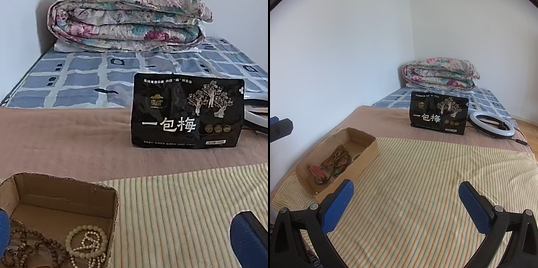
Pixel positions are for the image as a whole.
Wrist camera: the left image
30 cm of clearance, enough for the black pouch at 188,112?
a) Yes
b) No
a

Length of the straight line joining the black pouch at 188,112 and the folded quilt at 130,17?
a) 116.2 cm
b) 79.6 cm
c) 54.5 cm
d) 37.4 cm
b

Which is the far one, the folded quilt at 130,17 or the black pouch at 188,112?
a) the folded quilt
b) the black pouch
a

